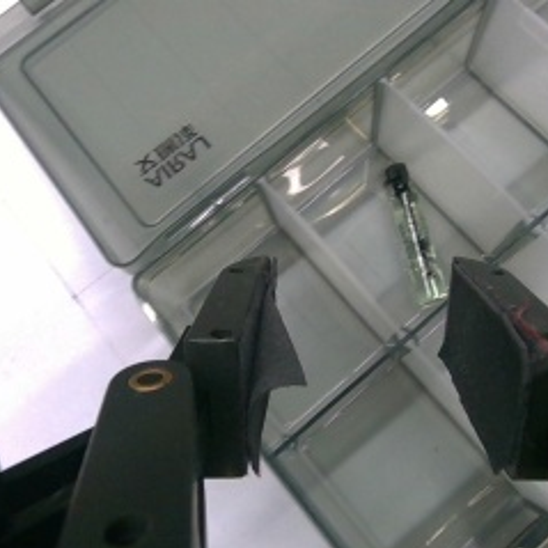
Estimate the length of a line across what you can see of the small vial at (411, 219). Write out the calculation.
Real span ≈ 5.0 cm
Endpoints: (396, 163), (433, 300)
Apparent span = √((433 − 396)² + (300 − 163)²) = 142 px
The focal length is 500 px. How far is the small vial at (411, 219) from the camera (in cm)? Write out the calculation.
Distance from the camera = focal length × real span / apparent span = 500 × 5.0 / 142 = 17.6 cm
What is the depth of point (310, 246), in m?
0.18
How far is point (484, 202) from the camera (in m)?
0.15
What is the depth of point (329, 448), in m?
0.17
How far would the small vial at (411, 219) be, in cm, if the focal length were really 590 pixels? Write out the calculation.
Distance from the camera = focal length × real span / apparent span = 590 × 5.0 / 142 = 20.8 cm
